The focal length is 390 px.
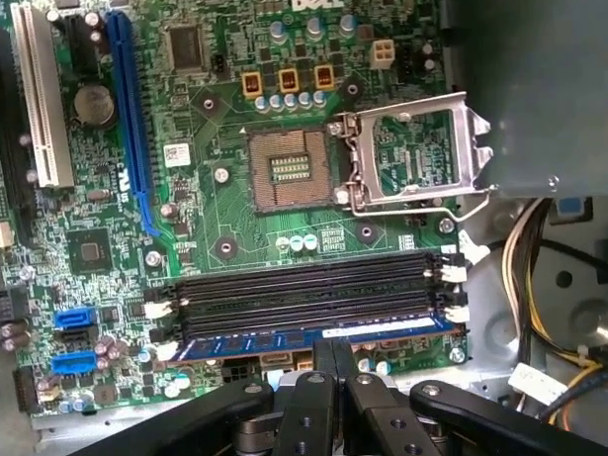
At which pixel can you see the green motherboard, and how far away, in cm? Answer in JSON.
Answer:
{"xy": [234, 217], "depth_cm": 20.7}

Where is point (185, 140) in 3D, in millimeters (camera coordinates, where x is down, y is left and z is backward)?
(-45, 62, -204)

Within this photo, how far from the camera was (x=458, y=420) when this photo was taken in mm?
97

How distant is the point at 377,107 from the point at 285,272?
0.099m

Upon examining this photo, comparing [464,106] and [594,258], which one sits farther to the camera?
[594,258]

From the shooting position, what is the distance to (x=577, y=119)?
0.128 m

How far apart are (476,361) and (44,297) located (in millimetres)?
244

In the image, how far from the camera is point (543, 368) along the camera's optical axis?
22.2cm

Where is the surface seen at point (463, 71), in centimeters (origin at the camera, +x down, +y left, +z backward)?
(-8.2, -8.3, -20.3)

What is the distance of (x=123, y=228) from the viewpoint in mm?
206

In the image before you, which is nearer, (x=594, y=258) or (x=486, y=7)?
(x=486, y=7)

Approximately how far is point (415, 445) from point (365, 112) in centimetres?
15.5

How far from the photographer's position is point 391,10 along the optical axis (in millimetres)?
202

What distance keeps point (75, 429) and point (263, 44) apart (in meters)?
0.238

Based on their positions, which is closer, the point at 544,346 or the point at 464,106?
the point at 464,106

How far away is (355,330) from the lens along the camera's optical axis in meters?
0.189

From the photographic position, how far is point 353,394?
0.107 meters

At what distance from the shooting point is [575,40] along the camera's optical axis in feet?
0.411

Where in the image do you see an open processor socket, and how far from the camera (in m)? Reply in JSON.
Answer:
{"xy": [290, 170], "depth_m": 0.206}
